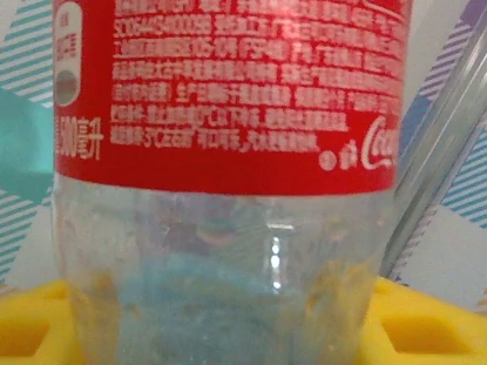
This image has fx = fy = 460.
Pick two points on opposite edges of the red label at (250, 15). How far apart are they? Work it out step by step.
True span ≈ 4.9 cm
Edges: (54, 15), (408, 15)
Apparent span = 408 - 54 = 354 px
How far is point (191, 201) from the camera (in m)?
0.049
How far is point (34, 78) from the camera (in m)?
0.406
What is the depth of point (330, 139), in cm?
5.2
